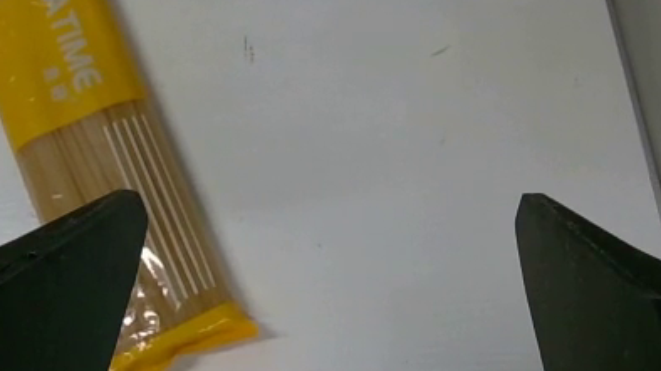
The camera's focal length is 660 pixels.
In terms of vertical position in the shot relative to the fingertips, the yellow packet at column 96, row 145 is further up.
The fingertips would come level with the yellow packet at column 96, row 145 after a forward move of 14.7cm.
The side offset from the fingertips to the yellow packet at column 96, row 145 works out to 14.1cm to the left.
